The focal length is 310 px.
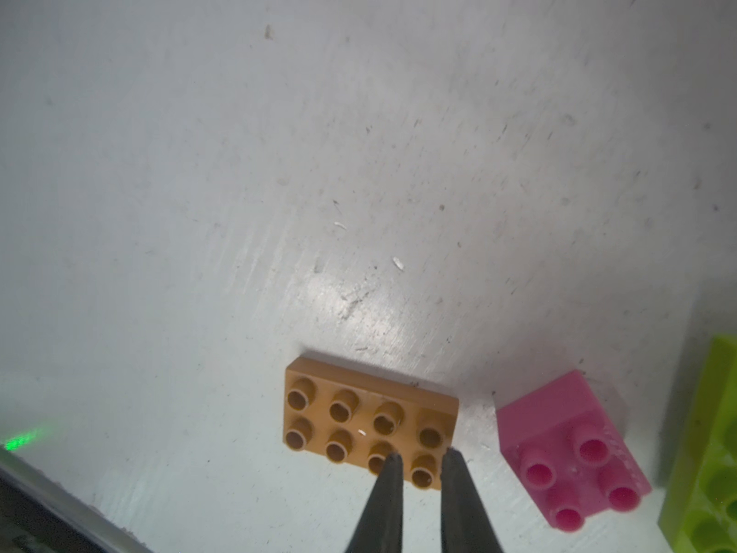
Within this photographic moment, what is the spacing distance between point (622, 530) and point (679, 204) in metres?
0.11

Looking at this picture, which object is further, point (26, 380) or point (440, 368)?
point (26, 380)

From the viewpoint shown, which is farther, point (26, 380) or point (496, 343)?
point (26, 380)

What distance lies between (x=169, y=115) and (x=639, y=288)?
15.4 cm

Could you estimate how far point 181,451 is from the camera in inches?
5.85

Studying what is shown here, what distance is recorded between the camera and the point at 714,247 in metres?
0.08

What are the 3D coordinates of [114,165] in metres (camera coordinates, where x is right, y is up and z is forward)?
(-0.091, 0.037, 0.120)

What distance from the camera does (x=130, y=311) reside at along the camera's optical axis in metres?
0.14

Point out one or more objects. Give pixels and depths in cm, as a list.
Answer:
- brown brick (368, 420): 11.0 cm

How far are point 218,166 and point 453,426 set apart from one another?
11.3 centimetres

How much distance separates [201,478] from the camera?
5.90 inches

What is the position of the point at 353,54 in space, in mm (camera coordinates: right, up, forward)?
(-4, 59, 90)

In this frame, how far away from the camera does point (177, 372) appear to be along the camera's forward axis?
13.7cm

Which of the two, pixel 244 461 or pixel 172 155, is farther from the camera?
pixel 244 461

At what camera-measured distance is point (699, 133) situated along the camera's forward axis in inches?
2.85

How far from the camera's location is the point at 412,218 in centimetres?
9.5

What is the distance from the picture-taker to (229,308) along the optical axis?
123 mm

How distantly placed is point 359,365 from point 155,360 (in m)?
0.09
